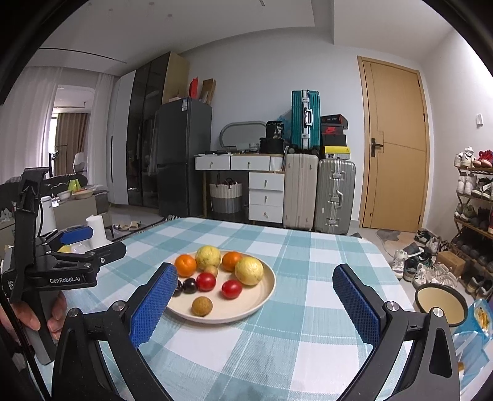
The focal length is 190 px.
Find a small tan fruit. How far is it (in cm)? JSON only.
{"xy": [202, 305], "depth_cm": 23.2}
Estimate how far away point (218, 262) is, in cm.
35.5
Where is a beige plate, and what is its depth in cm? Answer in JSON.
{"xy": [226, 311], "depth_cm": 25.3}
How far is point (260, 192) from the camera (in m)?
2.12
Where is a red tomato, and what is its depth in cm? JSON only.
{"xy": [231, 288], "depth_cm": 27.6}
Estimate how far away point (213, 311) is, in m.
0.25
